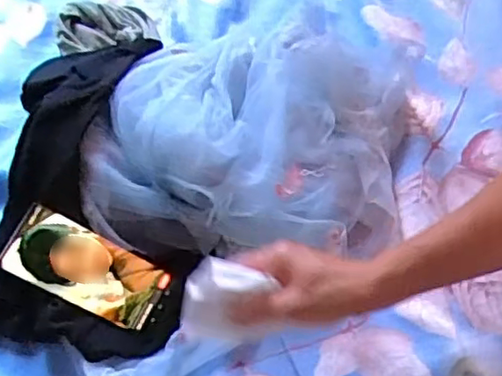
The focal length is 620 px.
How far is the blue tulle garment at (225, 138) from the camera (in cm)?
65.7
